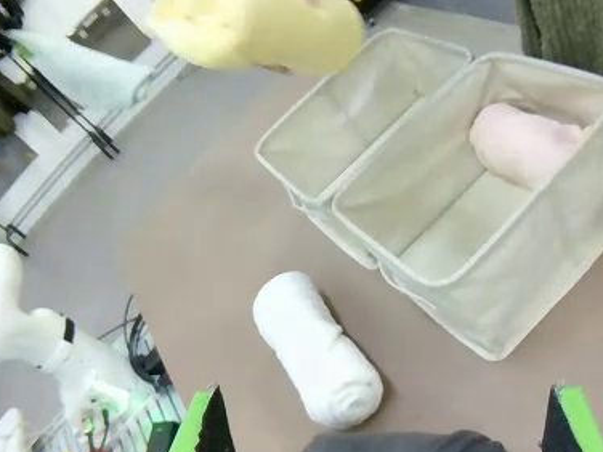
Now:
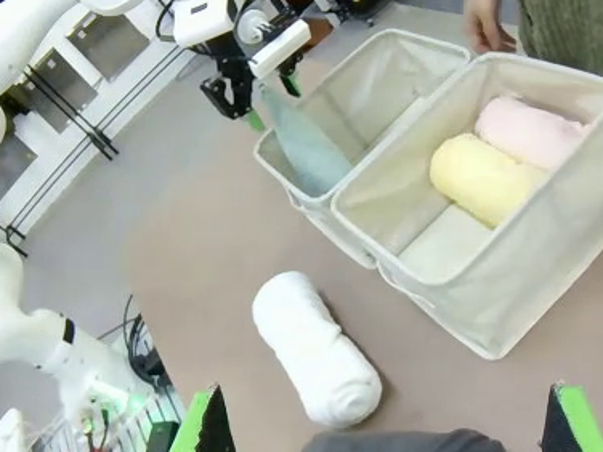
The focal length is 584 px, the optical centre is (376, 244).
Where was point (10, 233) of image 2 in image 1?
[10, 232]
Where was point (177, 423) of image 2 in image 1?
[177, 423]
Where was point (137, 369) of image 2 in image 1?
[137, 369]
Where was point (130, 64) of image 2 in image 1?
[132, 64]
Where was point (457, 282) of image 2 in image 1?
[459, 284]
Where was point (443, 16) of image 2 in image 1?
[445, 17]
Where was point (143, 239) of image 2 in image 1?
[144, 239]
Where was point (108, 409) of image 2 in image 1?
[108, 409]
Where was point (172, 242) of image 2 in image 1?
[173, 242]
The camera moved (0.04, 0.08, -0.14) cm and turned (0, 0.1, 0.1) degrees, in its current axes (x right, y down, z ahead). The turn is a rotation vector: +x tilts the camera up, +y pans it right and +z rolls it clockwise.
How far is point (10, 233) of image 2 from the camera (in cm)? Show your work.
Same point in image 1: (10, 232)
Lens distortion: too large to triangulate
Estimated depth ≈ 393.4 cm
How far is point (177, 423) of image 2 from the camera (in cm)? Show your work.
Same point in image 1: (177, 423)
Lens distortion: too large to triangulate
Estimated depth ≈ 97.1 cm
